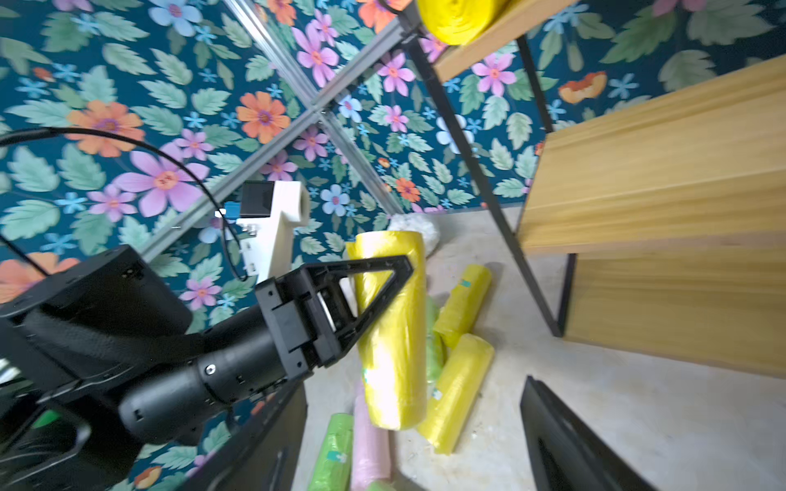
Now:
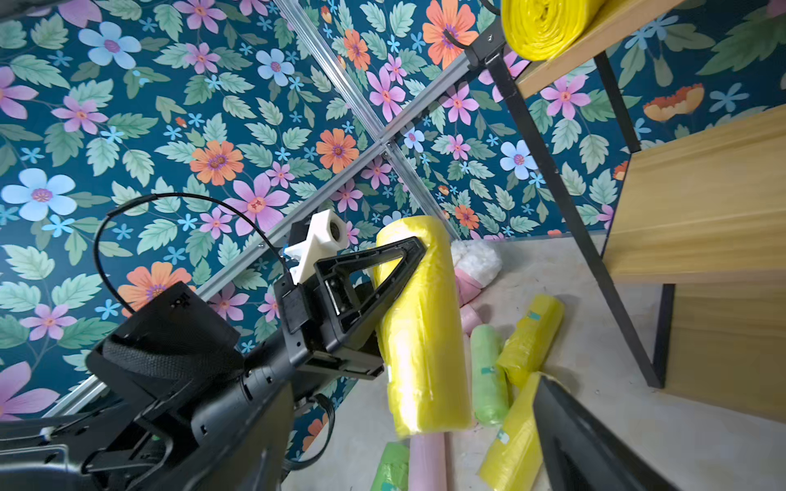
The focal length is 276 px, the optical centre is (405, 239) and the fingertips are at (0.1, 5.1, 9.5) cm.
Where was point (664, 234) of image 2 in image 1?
[565, 210]
